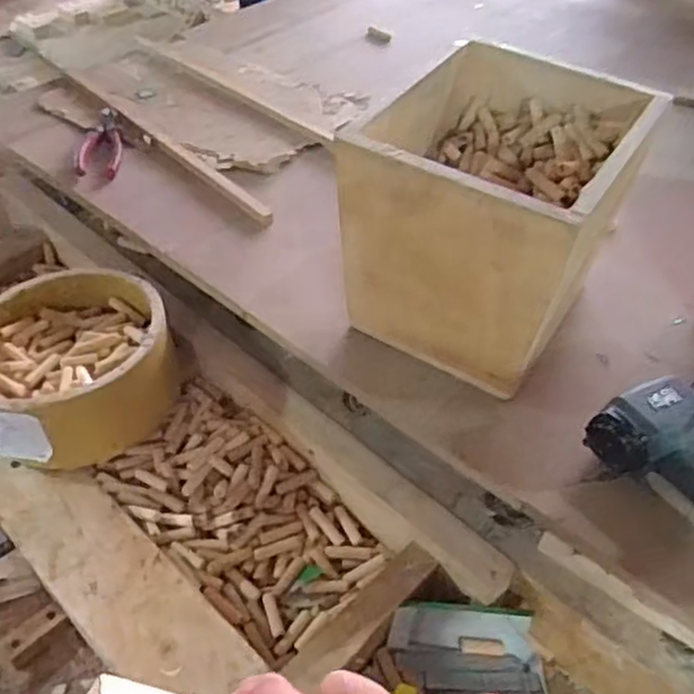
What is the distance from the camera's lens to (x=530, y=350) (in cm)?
68.7

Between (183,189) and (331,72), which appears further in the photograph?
(331,72)

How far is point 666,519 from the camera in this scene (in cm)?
62.6

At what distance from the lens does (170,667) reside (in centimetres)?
64.9

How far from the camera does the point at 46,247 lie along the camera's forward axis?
1074 mm

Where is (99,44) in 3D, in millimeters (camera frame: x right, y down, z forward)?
(-580, -711, 1729)

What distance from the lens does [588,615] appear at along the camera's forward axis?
0.67m

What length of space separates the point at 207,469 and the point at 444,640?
1.009ft

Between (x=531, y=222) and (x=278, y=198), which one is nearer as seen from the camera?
(x=531, y=222)

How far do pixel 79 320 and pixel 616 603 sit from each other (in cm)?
66.2

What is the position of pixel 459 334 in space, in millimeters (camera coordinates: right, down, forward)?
(108, -12, 704)

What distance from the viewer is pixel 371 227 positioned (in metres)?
0.67

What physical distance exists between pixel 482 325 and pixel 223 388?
0.35 meters

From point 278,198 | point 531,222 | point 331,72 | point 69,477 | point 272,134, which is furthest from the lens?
point 331,72

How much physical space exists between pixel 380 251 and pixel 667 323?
0.37 m

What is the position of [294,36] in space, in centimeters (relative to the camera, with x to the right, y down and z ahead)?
(-9.5, -56.3, 133.2)

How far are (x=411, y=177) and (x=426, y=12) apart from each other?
1045mm

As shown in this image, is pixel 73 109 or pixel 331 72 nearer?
pixel 73 109

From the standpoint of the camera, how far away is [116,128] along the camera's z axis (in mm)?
1037

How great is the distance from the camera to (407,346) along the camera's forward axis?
75.2cm

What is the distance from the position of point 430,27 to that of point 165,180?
0.73 metres

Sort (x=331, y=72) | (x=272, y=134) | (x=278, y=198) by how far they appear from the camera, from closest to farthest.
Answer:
1. (x=278, y=198)
2. (x=272, y=134)
3. (x=331, y=72)

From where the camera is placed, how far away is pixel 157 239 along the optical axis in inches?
35.90
